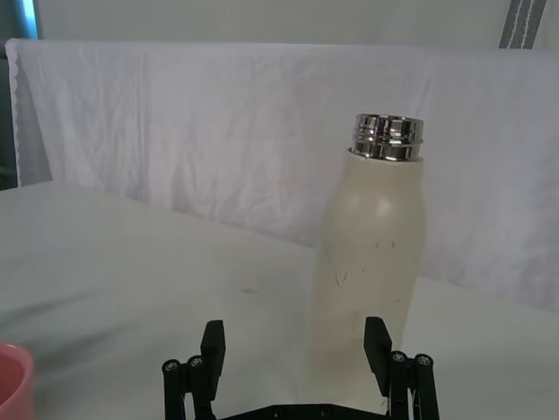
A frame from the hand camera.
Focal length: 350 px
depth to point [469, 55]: 45.8cm
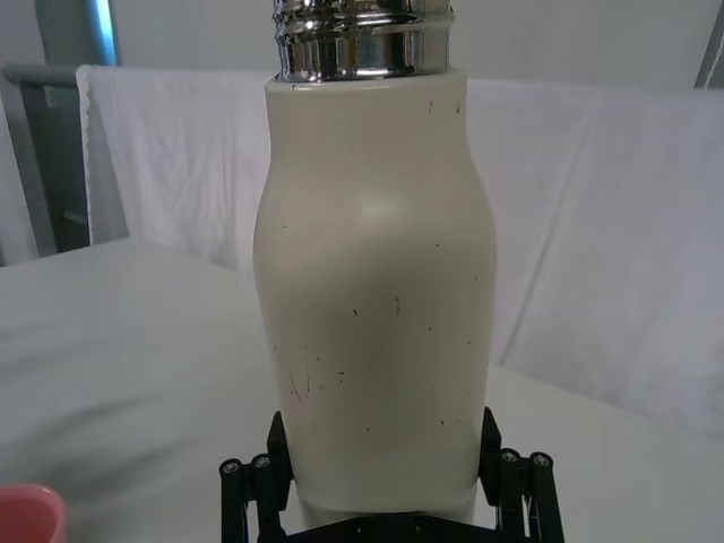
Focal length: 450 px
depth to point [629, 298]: 48.3cm
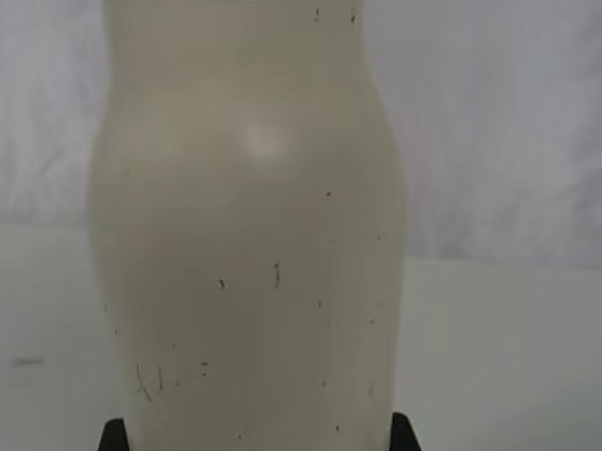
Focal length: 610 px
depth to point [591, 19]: 41.2cm
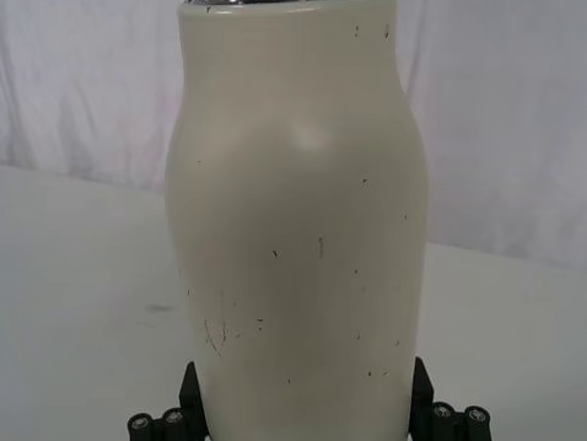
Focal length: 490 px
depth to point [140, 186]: 59.8cm
